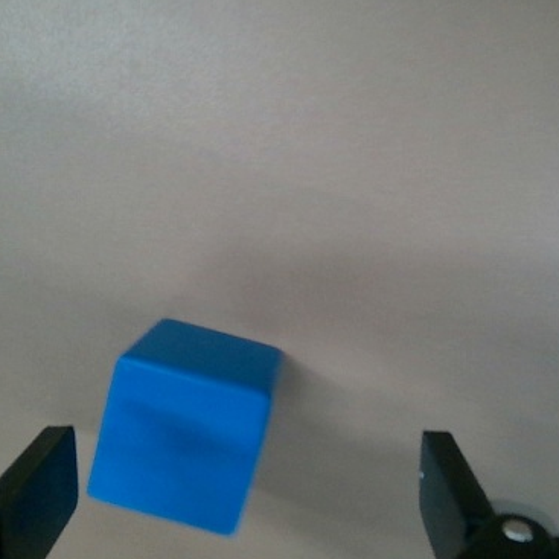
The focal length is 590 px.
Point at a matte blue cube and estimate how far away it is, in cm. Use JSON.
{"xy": [189, 399], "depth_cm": 17.6}
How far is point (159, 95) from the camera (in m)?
0.218
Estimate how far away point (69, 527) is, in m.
0.238
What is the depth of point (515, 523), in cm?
10.5
